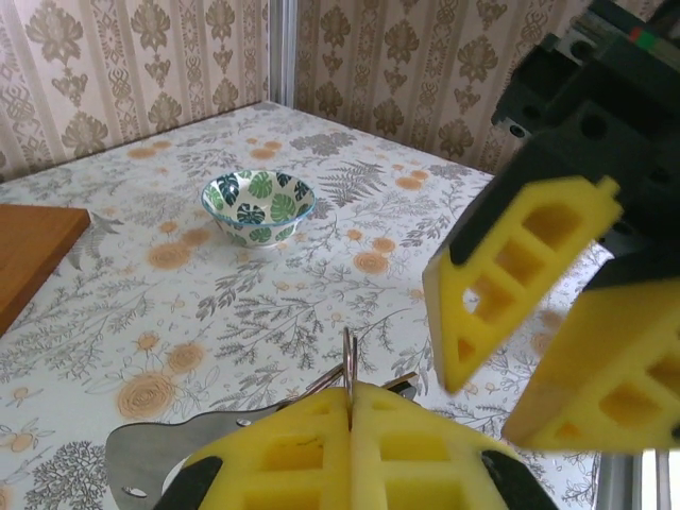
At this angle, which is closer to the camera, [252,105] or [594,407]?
[594,407]

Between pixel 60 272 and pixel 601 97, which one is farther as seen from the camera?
pixel 60 272

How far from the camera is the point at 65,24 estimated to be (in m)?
0.526

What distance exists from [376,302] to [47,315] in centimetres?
30.1

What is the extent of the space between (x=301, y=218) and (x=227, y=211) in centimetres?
10.4

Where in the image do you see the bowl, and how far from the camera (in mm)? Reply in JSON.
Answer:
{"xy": [257, 207], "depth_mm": 508}

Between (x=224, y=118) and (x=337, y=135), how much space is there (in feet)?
0.707

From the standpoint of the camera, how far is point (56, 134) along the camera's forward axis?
56.8 cm

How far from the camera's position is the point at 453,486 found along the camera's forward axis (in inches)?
2.29

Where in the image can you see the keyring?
[349,356]

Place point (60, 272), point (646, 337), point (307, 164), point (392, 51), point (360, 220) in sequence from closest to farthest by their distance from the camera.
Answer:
point (646, 337)
point (60, 272)
point (360, 220)
point (307, 164)
point (392, 51)

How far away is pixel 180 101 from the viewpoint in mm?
717

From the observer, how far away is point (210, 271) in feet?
1.414

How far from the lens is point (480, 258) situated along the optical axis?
0.102m

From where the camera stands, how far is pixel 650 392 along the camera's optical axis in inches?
3.74

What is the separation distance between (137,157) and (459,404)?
55.7 cm

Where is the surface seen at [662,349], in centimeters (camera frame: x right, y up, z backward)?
(7.2, -2.1, -9.3)

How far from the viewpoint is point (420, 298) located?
433mm

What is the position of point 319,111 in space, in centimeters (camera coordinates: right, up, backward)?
(-5.3, 31.4, -89.9)
